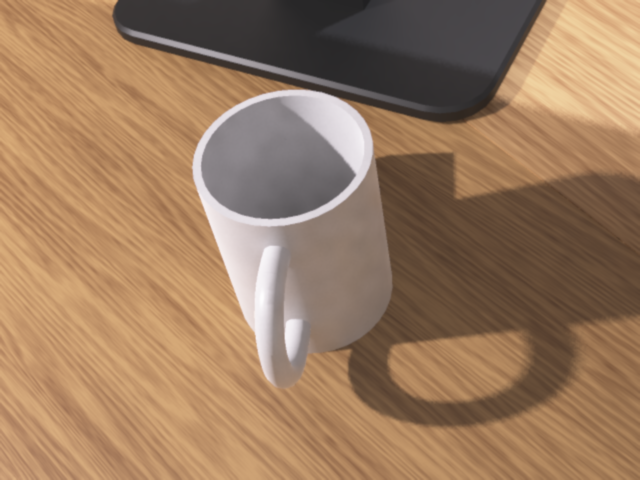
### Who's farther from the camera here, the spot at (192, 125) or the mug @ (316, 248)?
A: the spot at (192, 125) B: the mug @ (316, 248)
A

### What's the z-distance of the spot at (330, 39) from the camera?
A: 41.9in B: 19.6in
B

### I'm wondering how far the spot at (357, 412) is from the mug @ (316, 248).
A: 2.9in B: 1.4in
A

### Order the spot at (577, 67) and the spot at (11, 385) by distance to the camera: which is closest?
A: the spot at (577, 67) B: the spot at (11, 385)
B

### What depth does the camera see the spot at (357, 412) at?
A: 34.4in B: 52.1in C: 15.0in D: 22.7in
C

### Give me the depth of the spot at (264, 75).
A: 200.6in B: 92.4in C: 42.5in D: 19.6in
D

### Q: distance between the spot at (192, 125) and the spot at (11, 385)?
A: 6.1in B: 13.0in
A

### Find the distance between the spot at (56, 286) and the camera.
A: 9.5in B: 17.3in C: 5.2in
B

